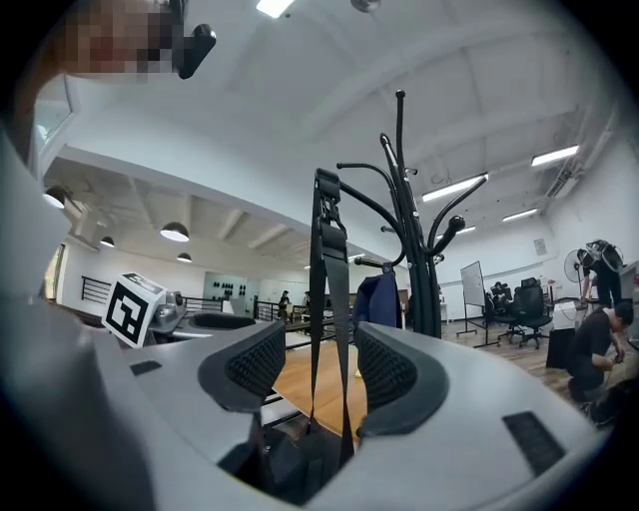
Query: For the spot at pixel 328,154 and the spot at pixel 379,219, whose distance to the camera is larger?
[1] the spot at pixel 328,154 [2] the spot at pixel 379,219
Result: 2
Query: For the spot at pixel 277,153 and the spot at pixel 290,276, whose distance to the camera is larger?
[1] the spot at pixel 290,276 [2] the spot at pixel 277,153
Result: 1
Query: For the spot at pixel 392,132 and the spot at pixel 201,216, whose distance to the camera is larger?
[1] the spot at pixel 392,132 [2] the spot at pixel 201,216
Result: 2
Query: How far does the spot at pixel 270,208 lie from the point of view of this shot?
[1] 3.2 m [2] 1.5 m [3] 0.7 m
Result: 2
Query: How far would I have to move to get from the spot at pixel 290,276 to the spot at pixel 201,216 in a straight line?
[1] 4.2 m [2] 2.0 m [3] 0.9 m
Result: 1
